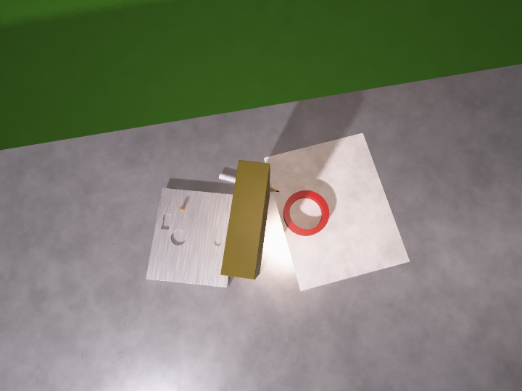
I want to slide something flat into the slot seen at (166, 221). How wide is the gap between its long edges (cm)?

2

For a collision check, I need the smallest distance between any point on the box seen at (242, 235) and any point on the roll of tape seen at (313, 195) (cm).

4

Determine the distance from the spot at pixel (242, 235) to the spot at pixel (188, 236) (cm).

27

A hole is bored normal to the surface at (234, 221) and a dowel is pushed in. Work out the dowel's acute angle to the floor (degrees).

90

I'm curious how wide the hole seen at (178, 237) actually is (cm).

4

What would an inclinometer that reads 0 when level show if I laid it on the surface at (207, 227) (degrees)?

0

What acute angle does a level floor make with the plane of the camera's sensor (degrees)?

13

